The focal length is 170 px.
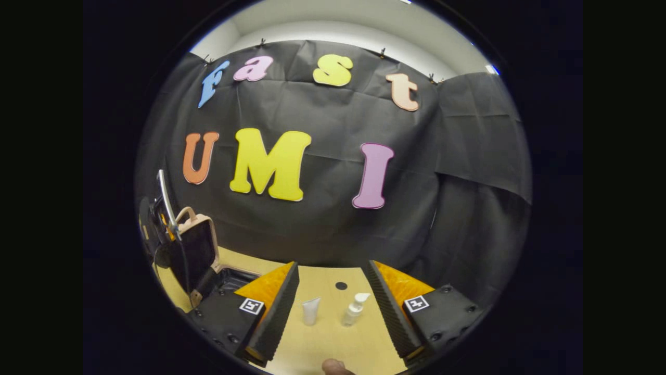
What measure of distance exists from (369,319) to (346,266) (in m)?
0.404

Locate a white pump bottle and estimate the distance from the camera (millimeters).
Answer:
(354, 309), 413 millimeters

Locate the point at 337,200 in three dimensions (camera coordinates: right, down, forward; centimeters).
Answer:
(3.4, -1.7, 76.6)

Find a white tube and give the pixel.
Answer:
[310,311]

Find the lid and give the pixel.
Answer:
[200,250]

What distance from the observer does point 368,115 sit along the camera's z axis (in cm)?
70.0

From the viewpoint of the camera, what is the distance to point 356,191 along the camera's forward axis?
77.0 cm

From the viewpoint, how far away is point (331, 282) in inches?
28.45

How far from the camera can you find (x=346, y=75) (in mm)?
637

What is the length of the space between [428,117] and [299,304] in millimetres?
1198

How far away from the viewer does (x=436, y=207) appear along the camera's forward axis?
86.2cm

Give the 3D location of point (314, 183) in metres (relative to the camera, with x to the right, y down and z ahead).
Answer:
(-0.068, -0.101, 0.750)

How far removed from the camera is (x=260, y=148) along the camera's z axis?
676mm

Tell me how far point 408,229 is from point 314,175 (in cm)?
60.3

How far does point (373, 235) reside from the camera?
0.860m

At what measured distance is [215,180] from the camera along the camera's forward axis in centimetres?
68.7

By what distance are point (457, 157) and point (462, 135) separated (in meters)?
0.149
